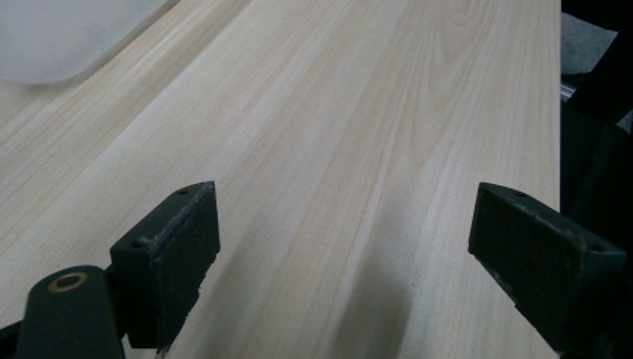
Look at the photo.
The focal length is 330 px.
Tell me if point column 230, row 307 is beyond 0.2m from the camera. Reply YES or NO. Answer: NO.
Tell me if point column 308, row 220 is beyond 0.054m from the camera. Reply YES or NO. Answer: YES.
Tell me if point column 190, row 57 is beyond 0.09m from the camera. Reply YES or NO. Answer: YES.
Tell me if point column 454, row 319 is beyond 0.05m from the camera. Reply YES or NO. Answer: YES.
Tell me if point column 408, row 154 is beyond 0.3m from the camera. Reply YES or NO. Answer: NO.
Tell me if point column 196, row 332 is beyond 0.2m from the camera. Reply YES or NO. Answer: NO.
